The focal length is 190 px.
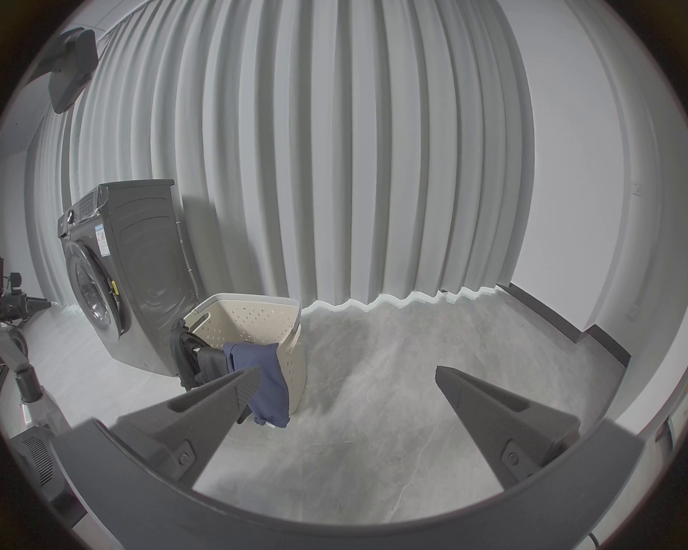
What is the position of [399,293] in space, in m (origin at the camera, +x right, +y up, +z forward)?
(0.351, -0.120, 1.168)

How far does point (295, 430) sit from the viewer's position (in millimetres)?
487

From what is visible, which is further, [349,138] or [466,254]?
[466,254]

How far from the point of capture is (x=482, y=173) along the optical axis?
34.38 inches

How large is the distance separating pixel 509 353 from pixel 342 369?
0.842 m

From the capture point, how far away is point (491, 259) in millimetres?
1144

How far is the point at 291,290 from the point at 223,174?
29.83 inches

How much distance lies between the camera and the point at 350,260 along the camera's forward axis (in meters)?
1.087

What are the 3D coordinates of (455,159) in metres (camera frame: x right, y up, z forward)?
(0.607, 0.629, 0.826)

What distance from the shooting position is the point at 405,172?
88.4 centimetres

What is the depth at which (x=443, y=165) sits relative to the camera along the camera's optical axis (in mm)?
870

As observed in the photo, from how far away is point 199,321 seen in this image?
0.538 meters

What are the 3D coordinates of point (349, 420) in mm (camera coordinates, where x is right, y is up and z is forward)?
(18, -488, 525)

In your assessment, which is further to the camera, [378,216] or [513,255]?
[513,255]

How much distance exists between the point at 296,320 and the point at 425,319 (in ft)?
2.641

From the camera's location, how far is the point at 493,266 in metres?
1.169

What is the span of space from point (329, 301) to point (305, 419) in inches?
27.58

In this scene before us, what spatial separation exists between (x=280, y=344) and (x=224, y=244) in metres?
0.763

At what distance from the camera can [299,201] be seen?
0.880 meters

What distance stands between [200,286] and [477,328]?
1.665 m
